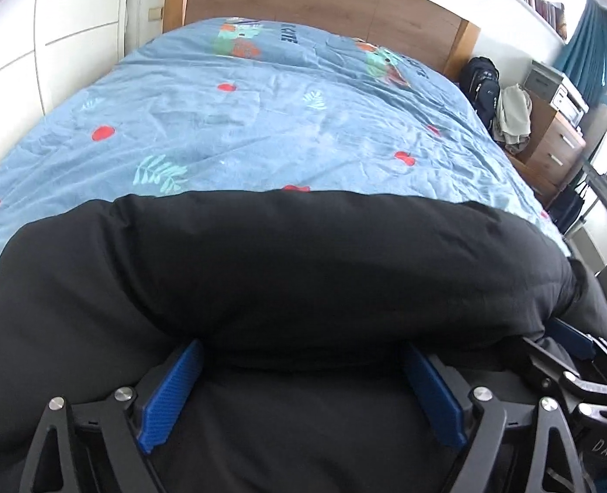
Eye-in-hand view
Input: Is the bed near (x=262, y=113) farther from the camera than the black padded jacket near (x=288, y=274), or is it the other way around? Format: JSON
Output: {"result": "bed"}
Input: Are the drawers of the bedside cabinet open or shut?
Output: Shut
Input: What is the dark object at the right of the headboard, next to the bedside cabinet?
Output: It is a black backpack.
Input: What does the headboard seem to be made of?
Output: It seems to be made of wood.
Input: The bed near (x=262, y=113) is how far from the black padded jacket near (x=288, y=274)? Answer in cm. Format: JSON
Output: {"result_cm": 44.8}
